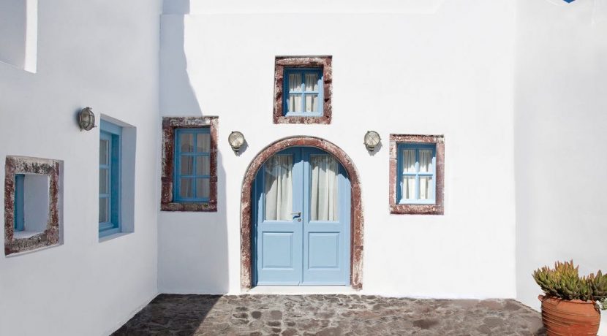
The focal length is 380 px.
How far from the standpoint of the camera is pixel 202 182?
5445mm

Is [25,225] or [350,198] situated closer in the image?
[25,225]

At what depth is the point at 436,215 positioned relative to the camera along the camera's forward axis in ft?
17.2

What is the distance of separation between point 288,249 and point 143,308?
2.03 m

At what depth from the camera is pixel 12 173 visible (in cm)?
274

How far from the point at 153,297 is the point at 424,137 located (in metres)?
4.33

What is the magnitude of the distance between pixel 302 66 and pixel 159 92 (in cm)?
206

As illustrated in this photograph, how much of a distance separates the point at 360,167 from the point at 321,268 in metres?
1.59

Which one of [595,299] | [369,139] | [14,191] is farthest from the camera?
[369,139]

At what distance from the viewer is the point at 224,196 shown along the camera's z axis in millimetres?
5254

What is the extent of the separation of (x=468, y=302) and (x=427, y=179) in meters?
1.74

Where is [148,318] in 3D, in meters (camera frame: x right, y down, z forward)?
(-1.81, 1.77, 4.41)

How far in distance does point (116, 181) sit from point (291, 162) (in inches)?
91.7

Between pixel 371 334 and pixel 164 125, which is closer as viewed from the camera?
pixel 371 334

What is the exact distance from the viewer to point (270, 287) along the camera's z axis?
5410mm

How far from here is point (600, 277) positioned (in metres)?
3.52

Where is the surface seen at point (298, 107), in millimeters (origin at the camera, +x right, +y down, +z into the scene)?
(-80, -882, 5504)

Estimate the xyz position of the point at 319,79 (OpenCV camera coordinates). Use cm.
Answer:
(23, -130, 549)

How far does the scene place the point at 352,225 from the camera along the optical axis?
5.44 meters

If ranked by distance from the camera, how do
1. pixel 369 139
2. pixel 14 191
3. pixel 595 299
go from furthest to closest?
pixel 369 139
pixel 595 299
pixel 14 191

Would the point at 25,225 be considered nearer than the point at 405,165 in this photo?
Yes

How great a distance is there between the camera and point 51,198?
125 inches

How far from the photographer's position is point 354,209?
5.30 m
